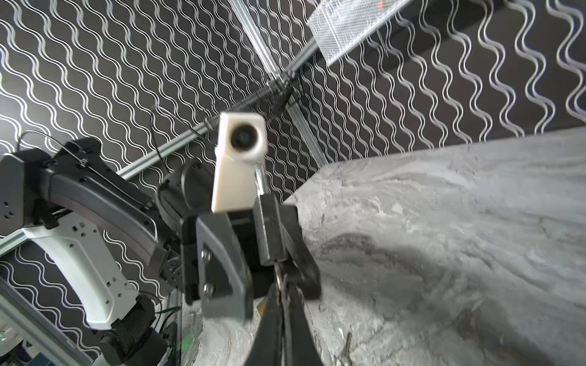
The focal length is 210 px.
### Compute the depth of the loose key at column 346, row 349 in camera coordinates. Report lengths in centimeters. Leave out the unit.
25.5

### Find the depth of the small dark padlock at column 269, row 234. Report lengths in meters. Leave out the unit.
0.091

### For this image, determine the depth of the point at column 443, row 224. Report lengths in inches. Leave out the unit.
12.6

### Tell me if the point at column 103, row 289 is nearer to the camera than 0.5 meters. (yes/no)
yes

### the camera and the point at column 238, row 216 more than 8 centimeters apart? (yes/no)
yes

